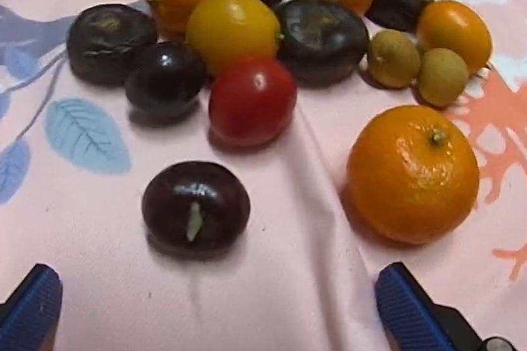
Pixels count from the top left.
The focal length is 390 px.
(1) More than 40 mm wide: is that true of the dark plum at (x=165, y=80)?
Solution: No.
(2) What's the camera's distance to the dark plum at (x=165, y=80)?
Solution: 132 mm.
(3) Not the length, the width: how wide is the dark purple fruit at (x=197, y=207)?
Solution: 30 mm.
(4) I'm wondering how far the dark plum at (x=165, y=80) is from the dark purple fruit at (x=197, y=207).
Solution: 51 mm.
(5) Tell me the distance between the camera and the dark purple fruit at (x=197, y=207).
Solution: 103 mm.
